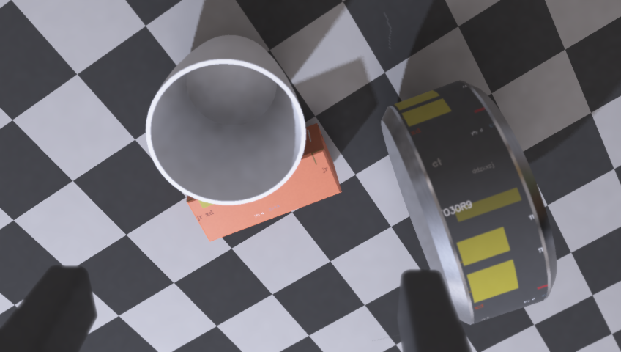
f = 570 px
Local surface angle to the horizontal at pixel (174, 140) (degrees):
84
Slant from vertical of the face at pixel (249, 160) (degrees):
7
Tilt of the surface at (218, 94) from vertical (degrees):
90
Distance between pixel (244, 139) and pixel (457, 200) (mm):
90
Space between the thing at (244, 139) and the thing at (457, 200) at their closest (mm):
30
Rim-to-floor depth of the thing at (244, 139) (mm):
51
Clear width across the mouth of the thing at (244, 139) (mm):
47
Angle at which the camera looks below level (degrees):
62
